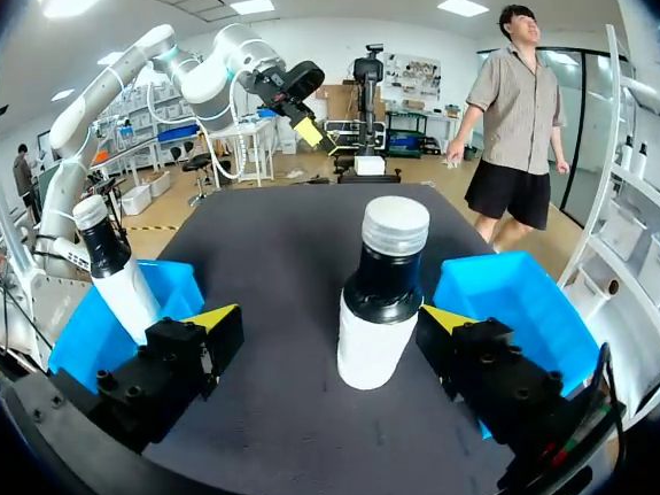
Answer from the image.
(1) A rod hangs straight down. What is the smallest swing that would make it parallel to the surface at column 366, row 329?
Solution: 1 deg.
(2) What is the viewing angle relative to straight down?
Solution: 54 deg.
